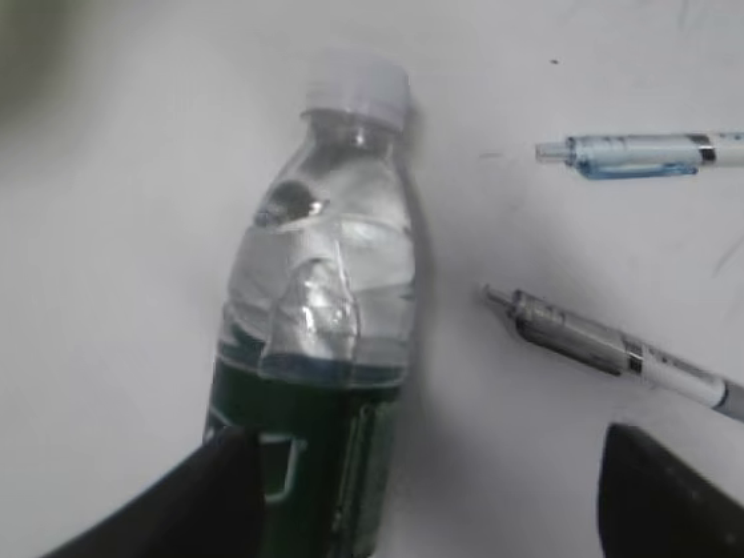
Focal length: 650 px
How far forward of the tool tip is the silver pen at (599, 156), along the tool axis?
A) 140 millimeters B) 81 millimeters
A)
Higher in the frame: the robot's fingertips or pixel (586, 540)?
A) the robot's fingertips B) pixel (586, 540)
A)
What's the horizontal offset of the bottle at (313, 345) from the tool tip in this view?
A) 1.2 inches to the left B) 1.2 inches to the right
A)
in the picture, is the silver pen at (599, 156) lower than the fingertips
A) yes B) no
B)
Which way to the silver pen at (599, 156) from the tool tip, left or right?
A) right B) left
A)
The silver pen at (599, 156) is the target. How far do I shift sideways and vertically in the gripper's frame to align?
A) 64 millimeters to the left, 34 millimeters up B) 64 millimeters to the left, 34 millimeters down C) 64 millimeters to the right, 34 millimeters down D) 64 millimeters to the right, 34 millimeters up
D)
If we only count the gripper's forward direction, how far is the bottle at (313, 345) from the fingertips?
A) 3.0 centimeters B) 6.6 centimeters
B)
